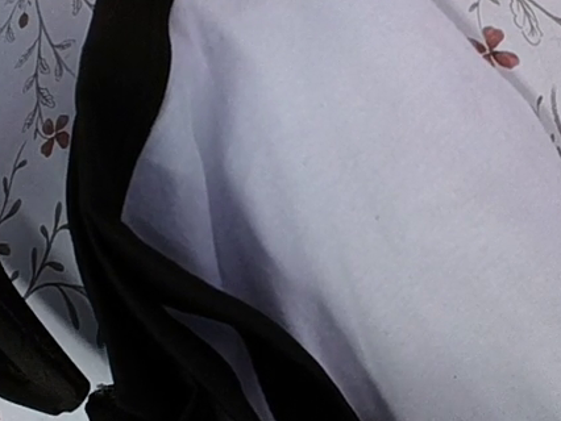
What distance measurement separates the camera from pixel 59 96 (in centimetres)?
13.7

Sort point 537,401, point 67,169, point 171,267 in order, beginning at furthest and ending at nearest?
1. point 67,169
2. point 171,267
3. point 537,401

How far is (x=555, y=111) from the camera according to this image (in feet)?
0.308

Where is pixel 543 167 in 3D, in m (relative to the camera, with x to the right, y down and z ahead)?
(0.058, -0.010, 0.088)

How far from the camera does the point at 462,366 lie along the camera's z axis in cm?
8.3

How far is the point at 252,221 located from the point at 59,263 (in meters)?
0.067

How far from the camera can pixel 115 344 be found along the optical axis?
0.316ft

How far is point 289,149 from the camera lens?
4.03 inches

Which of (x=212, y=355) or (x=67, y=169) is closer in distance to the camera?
(x=212, y=355)

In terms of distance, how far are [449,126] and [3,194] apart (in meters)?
0.144

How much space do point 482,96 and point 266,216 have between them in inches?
2.25

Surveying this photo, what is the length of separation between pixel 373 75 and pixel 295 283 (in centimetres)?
5.1

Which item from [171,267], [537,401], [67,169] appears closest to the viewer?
[537,401]

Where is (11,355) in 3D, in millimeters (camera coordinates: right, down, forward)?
(-61, 32, 86)

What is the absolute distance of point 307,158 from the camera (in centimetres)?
10.1

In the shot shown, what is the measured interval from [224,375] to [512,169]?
77 mm

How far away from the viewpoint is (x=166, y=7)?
4.65 inches

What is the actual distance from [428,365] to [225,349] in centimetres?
4.4

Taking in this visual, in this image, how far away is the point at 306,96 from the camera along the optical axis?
0.103 metres

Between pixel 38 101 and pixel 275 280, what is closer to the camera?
pixel 275 280

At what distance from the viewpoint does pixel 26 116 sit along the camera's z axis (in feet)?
0.462

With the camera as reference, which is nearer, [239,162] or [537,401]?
[537,401]

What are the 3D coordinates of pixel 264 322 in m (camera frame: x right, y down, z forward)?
(-0.004, 0.024, 0.095)
